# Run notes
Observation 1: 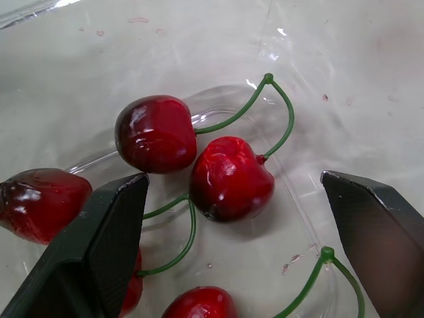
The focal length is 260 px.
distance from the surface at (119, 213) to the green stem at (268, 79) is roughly 8.6 cm
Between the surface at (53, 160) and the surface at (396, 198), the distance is 13.3 cm.
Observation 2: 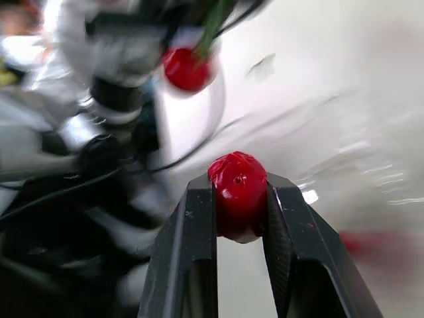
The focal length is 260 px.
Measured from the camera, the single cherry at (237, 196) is 7.7 cm away.
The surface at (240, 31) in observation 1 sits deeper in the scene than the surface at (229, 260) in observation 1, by 2.5 cm.
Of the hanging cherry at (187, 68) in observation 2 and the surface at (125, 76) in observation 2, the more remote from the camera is the surface at (125, 76) in observation 2.
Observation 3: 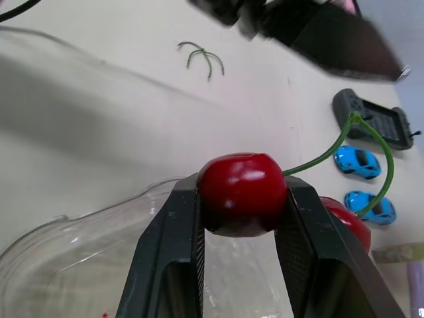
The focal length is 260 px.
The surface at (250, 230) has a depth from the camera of 8.0 cm.
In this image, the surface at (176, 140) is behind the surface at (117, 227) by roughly 6.4 cm.
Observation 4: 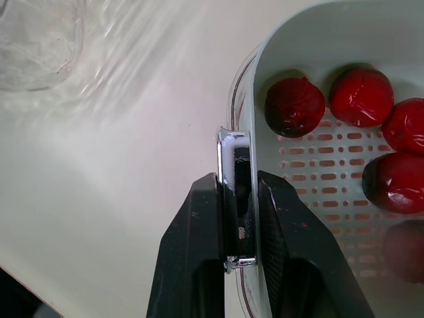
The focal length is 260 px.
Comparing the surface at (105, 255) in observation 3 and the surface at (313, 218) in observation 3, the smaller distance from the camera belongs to the surface at (313, 218) in observation 3.
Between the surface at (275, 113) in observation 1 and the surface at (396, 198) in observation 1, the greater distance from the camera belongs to the surface at (275, 113) in observation 1.
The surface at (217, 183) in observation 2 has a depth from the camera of 8.0 cm.
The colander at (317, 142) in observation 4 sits 14.4 cm from the camera.
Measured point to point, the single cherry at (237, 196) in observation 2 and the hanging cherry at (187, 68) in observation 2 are 11.2 cm apart.
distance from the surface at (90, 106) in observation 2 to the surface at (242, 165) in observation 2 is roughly 30.0 cm
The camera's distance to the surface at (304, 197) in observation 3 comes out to 7.5 cm.
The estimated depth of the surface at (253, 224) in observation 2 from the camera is 8.0 cm.
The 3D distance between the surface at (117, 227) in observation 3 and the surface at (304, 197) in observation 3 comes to 19.1 cm.
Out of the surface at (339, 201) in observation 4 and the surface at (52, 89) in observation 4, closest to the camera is the surface at (339, 201) in observation 4.
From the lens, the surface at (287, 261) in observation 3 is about 7.8 cm away.
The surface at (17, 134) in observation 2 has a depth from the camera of 29.3 cm.
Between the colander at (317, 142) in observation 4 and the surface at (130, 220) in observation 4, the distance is 14.0 cm.
